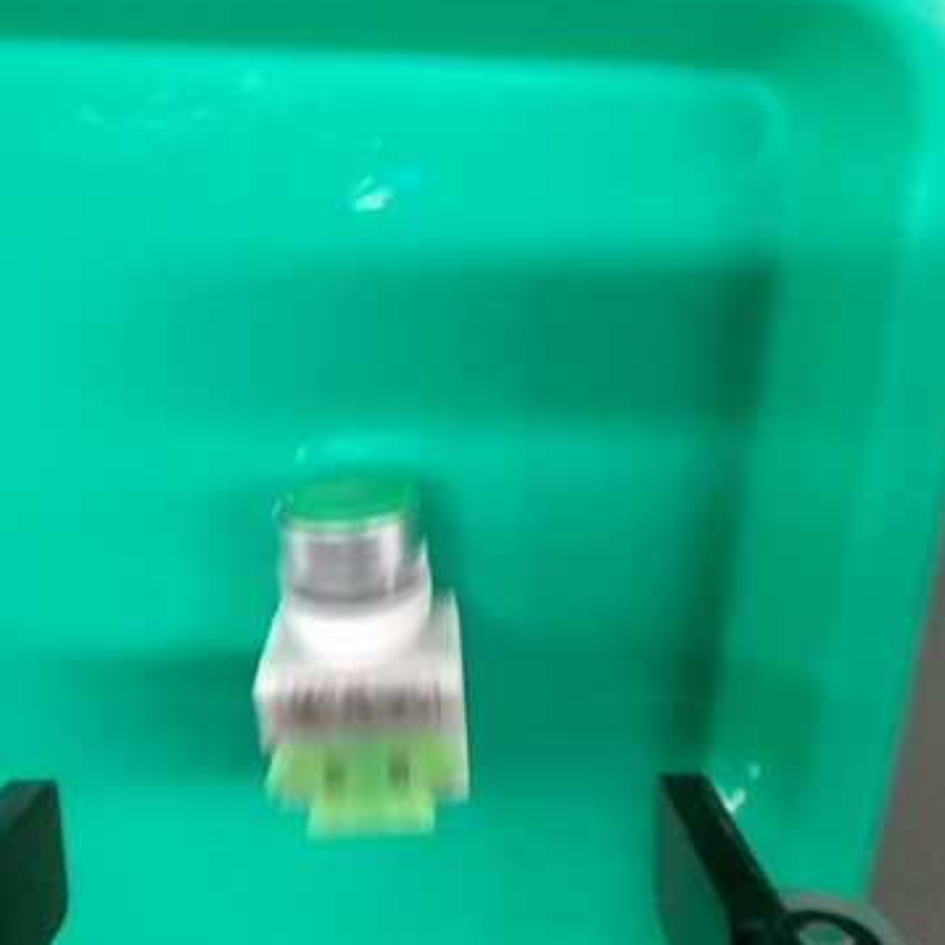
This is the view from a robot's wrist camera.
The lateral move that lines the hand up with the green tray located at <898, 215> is 84 mm right.
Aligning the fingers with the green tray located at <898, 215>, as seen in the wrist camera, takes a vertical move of 101 mm up.
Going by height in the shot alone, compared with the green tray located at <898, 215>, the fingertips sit lower.
